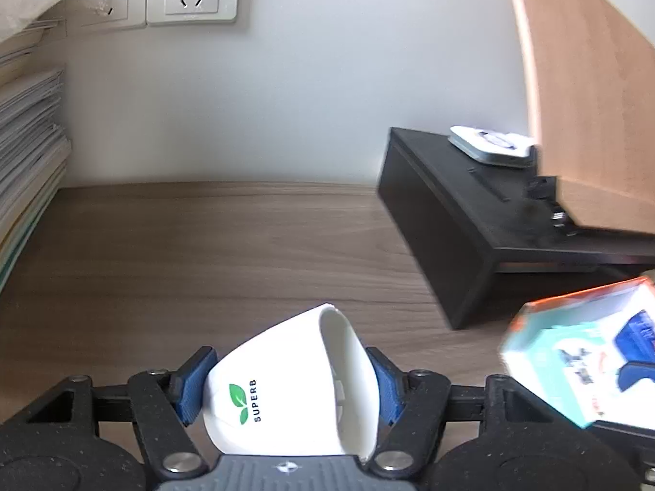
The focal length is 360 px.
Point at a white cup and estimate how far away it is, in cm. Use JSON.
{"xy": [297, 390], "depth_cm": 9.9}
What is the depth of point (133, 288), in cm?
24.2
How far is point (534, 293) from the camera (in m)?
0.27
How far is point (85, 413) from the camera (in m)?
0.07
